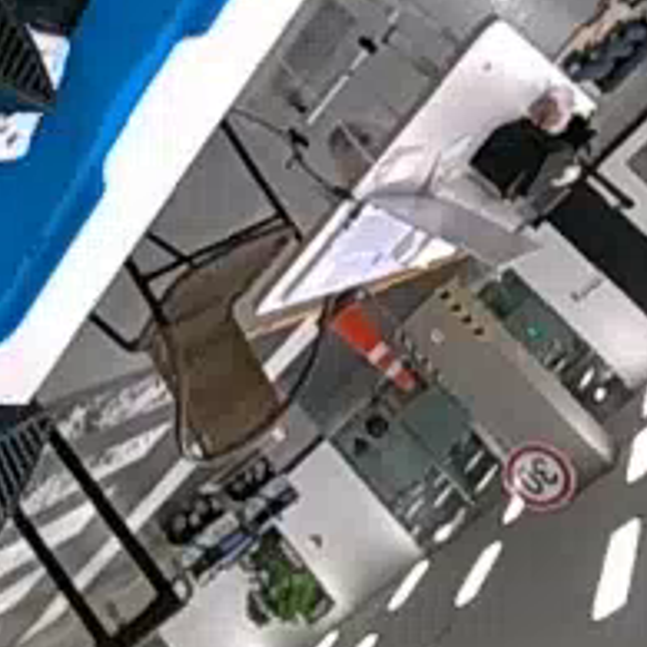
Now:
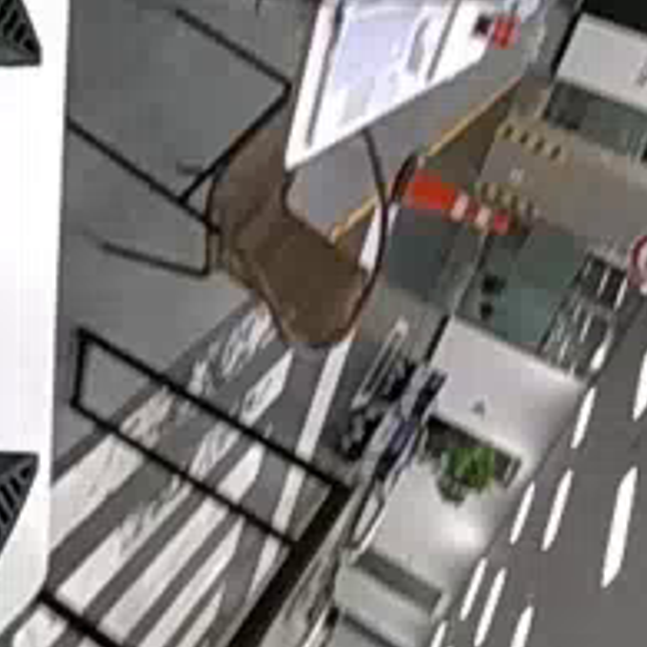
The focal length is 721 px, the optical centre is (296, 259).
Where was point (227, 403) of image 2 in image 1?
[87, 451]
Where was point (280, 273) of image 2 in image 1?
[200, 378]
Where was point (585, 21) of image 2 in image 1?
[547, 226]
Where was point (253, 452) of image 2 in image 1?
[87, 508]
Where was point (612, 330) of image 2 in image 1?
[465, 510]
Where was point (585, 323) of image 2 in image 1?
[444, 492]
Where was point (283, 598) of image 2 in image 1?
out of view
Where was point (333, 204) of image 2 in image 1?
hidden
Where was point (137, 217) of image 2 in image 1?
hidden
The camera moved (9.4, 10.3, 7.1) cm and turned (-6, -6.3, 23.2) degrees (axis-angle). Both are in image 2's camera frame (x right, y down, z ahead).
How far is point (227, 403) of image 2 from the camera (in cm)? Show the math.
Match in image 1: (87, 451)
Lens distortion: small
With the camera's turn undone = (87, 451) rotated by (6, 6.3, -23.2) degrees = (246, 419)
Disparity in x = 246 − 227 = 19 px
Pixels from centre = 246 − 296 = -50 px
Depth = (focal length × move right − pixels from centre × move ahead) / disparity = (721 × 9.4 − (-50) × 7.1) / 19 = (6777.4 − (-355)) / 19 = 7132.4 / 19 = 375.4 cm
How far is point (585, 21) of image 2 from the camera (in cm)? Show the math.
Match in image 1: (547, 226)
Lens distortion: small
With the camera's turn undone = (547, 226) rotated by (6, 6.3, -23.2) degrees = (591, 29)
Disparity in y = 29 − 21 = 8 px, too small to triangulate
Estimated depth ≈ 908.5 cm
